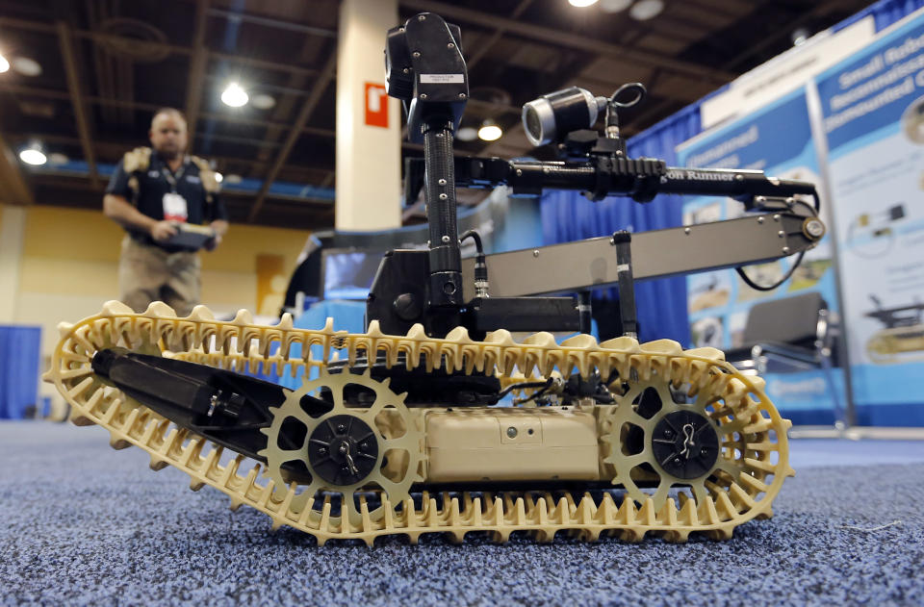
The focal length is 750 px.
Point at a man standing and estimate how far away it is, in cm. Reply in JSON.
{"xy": [165, 217], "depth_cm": 368.6}
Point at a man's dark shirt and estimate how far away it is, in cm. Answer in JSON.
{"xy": [163, 187], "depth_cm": 369.6}
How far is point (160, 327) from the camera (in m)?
1.618
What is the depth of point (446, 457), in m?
1.725
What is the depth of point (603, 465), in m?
1.807
